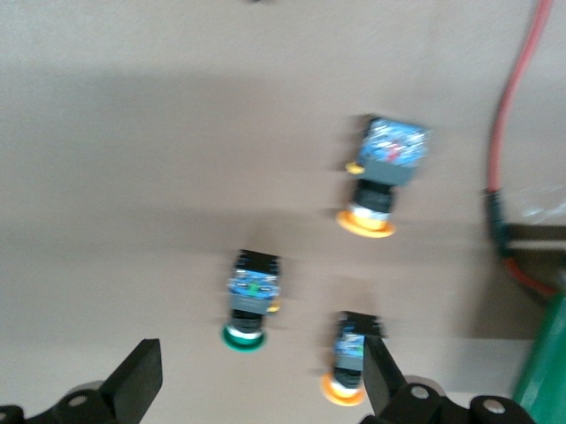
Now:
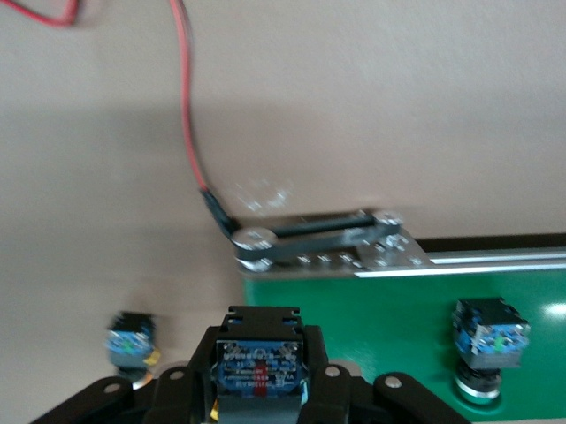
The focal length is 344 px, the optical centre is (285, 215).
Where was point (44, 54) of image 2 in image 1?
[367, 24]
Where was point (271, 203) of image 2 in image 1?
[554, 211]
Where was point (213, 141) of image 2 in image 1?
[518, 139]
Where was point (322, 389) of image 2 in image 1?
on the gripper
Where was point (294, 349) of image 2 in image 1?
moved
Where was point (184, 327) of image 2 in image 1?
[402, 334]
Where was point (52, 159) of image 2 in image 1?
[330, 145]
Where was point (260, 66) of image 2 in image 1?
out of view
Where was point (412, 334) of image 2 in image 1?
out of view
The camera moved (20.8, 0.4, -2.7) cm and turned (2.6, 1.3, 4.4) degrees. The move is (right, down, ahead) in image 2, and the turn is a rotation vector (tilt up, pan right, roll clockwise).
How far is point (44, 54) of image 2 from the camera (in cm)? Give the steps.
Same point in image 1: (367, 24)
Lens distortion: small
Without the rotation = (367, 24) rotated by (-2.6, -1.3, -4.4) degrees = (343, 40)
Disparity in x = 343 - 44 = 299 px
Pixels from centre = 343 - 285 = 58 px
Depth = (focal length * move right - pixels from centre * move ahead) / disparity = (344 * 20.8 - 58 * (-2.7)) / 299 = (7155.2 - (-156.6)) / 299 = 7311.8 / 299 = 24.5 cm
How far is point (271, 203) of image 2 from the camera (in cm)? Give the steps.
Same point in image 1: (554, 211)
Lens distortion: small
Without the rotation = (554, 211) rotated by (-2.6, -1.3, -4.4) degrees = (541, 207)
Disparity in x = 541 - 271 = 270 px
Pixels from centre = 541 - 285 = 256 px
Depth = (focal length * move right - pixels from centre * move ahead) / disparity = (344 * 20.8 - 256 * (-2.7)) / 270 = (7155.2 - (-691.2)) / 270 = 7846.4 / 270 = 29.1 cm
